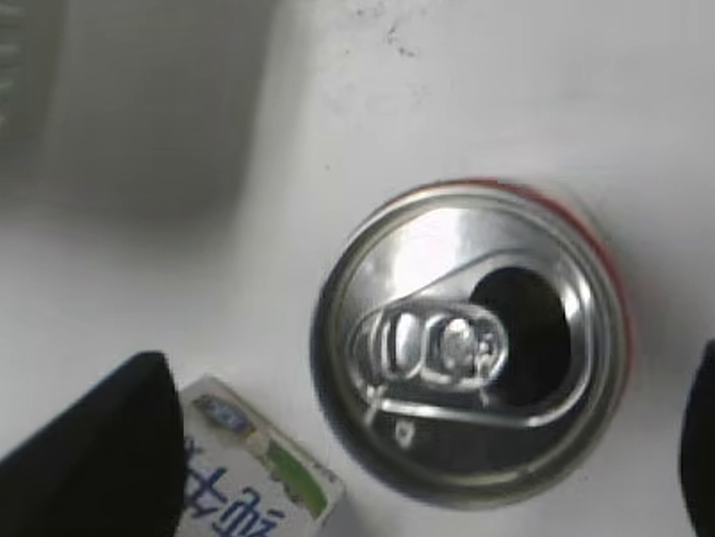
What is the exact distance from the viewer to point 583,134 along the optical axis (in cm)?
26.9

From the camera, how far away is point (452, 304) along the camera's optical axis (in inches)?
5.54

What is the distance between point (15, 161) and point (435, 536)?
19.4 cm

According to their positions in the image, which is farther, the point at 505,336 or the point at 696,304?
the point at 696,304

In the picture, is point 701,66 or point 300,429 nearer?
point 701,66

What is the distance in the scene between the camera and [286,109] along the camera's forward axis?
29.3cm

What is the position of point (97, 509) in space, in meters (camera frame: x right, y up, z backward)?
(-0.027, -0.025, -0.097)

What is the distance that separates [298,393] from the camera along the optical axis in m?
0.30

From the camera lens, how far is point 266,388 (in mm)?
303

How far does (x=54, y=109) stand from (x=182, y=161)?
50 millimetres

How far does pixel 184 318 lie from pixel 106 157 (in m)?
0.06

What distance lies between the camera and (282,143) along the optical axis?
295mm

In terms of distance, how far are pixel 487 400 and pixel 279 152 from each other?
0.563ft

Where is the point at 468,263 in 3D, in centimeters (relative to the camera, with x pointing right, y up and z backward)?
(1.8, 0.1, -14.0)

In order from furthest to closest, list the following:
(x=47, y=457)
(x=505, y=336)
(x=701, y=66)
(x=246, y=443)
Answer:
(x=246, y=443) > (x=701, y=66) > (x=505, y=336) > (x=47, y=457)

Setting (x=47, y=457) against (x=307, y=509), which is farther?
(x=307, y=509)

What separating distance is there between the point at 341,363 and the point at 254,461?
14.1 centimetres

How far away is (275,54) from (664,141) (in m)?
0.13

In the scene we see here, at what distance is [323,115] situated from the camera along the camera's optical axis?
0.29 m

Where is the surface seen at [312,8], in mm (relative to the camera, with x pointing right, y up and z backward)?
(-15, 86, -288)

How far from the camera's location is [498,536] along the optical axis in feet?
0.94

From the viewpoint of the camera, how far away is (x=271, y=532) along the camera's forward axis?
0.26 m

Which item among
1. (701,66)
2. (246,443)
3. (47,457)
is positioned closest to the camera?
(47,457)
